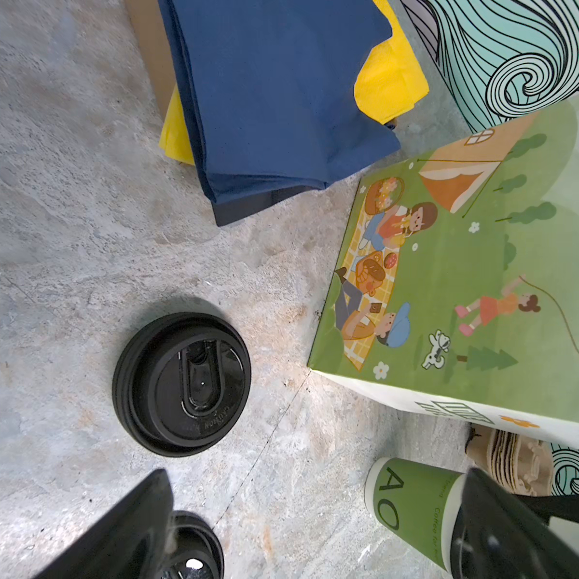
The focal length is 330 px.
Question: In 'the black round plastic sip lid located at (182, 379) is ___ the camera than the olive-green cup located at (413, 493)', which phrase, closer to or farther from, would make the sentence wrong?
Answer: farther from

Question: If depth is the z coordinate along the optical axis, pointing away from the lens, is the depth of the olive-green cup located at (413, 493) lower than that of the black round plastic sip lid located at (182, 379)?
Answer: no

Question: Compared with the left side of the image, does the right side show more or less of the olive-green cup located at (413, 493)?
Answer: more

Question: If an outpainting tool extended the scene outward past the olive-green cup located at (413, 493), away from the black round plastic sip lid located at (182, 379), which border would grow, right or left?
Answer: right

